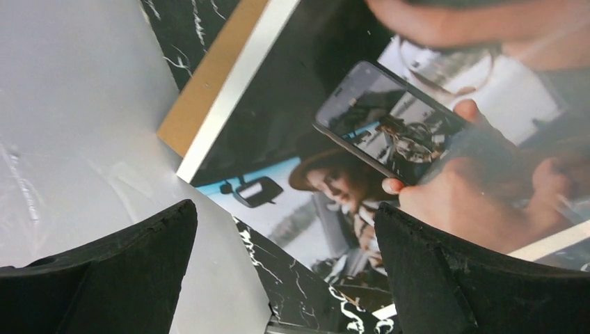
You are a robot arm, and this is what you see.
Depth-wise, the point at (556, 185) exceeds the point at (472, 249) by 131 millimetres.
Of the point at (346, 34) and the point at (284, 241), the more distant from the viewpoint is the point at (284, 241).
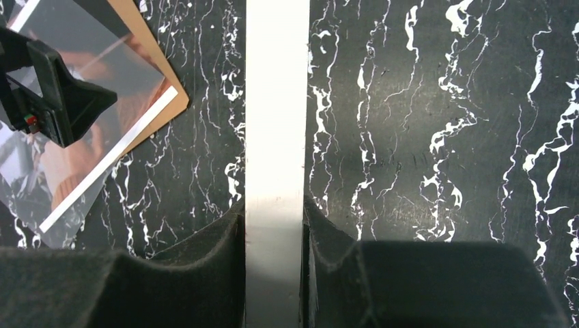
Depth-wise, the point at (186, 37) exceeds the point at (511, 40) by 97 millimetres.
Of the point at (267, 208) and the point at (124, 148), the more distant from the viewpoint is the point at (124, 148).
